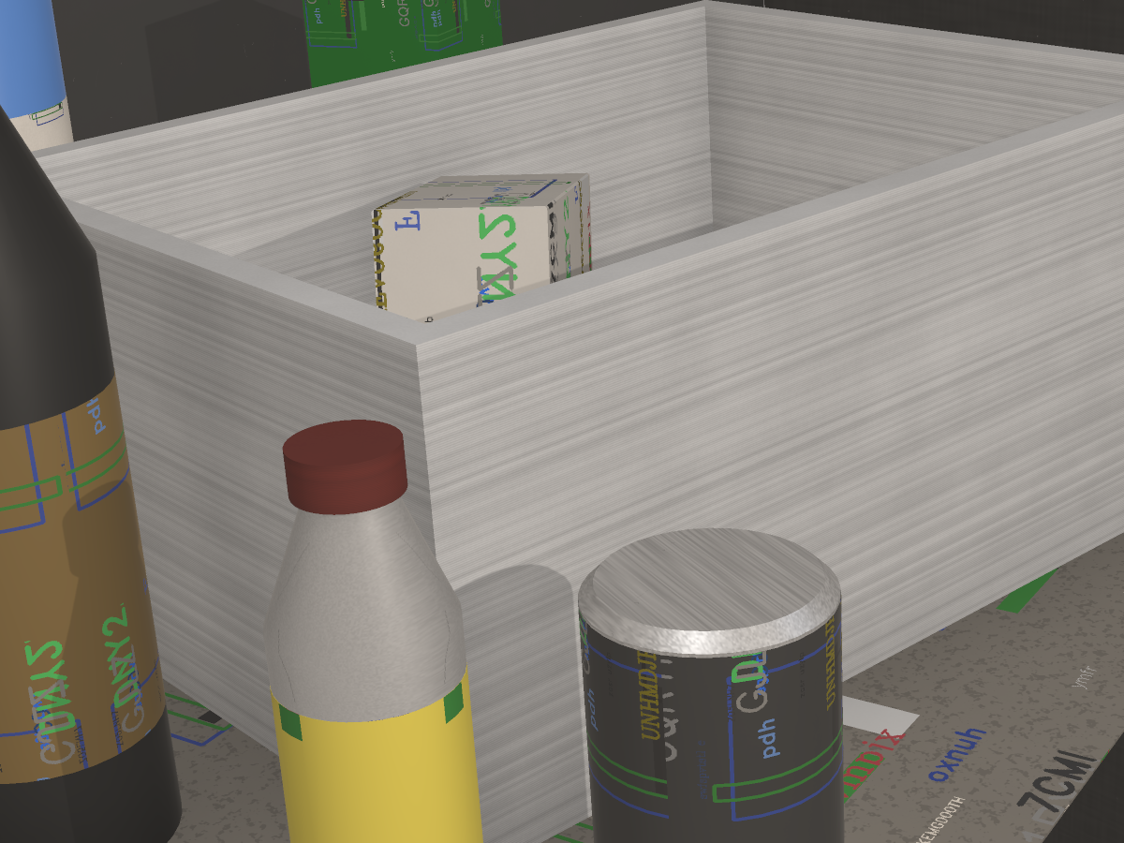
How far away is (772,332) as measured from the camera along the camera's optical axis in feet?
2.050

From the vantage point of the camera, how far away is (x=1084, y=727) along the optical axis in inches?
25.81

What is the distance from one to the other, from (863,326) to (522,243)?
0.144m

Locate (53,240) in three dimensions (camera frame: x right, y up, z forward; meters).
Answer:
(-0.141, 0.050, 0.554)

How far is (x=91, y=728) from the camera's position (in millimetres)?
591

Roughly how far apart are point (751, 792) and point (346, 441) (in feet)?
0.433

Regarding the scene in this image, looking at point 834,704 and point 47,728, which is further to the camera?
point 47,728

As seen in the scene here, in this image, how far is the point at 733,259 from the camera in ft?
1.986

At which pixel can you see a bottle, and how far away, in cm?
(366,654), 49.2 cm

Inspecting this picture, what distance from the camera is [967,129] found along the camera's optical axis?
2.843 feet

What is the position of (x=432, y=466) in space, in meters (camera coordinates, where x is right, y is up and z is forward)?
(-0.036, -0.012, 0.548)

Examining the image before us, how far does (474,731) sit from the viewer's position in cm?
58.3

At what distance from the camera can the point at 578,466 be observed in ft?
1.916

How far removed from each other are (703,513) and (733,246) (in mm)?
84

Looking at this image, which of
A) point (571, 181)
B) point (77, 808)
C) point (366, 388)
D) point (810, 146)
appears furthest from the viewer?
point (810, 146)

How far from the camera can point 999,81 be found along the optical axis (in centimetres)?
84.6

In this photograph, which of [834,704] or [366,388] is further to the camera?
[366,388]

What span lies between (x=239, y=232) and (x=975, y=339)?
0.311 metres
